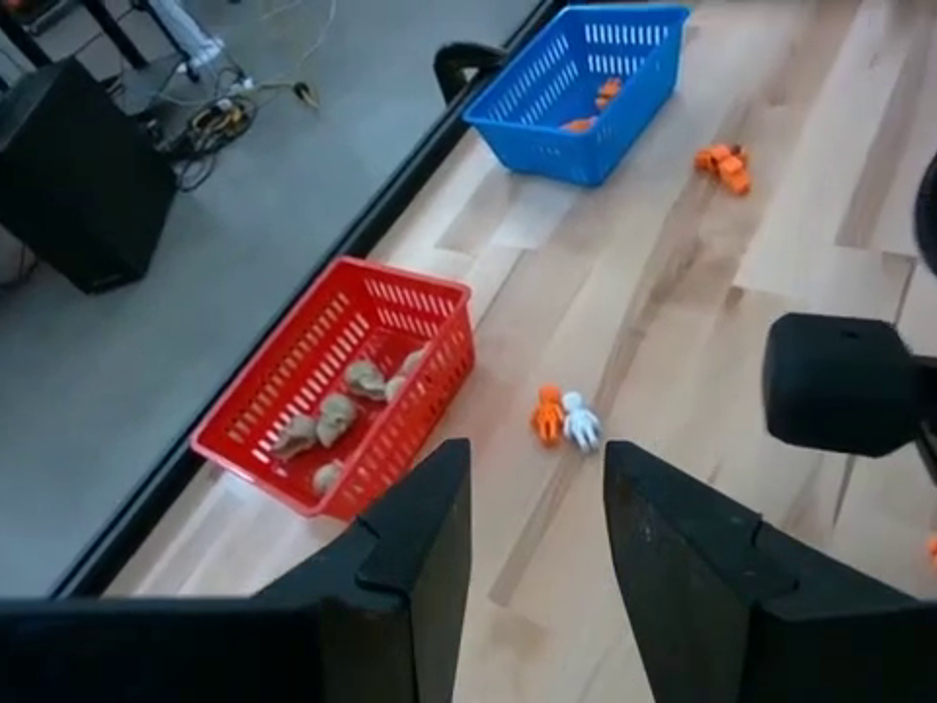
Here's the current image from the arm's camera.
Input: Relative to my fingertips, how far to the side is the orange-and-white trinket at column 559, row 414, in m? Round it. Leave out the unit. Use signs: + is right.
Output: 0.03
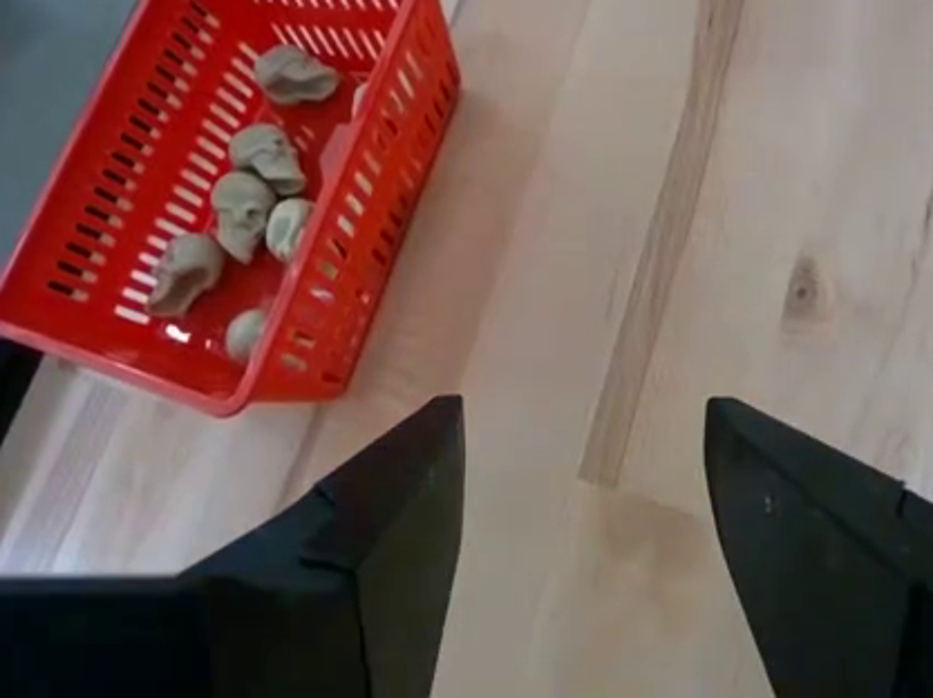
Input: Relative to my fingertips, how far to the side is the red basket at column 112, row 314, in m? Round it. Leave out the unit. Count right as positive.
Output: -0.16
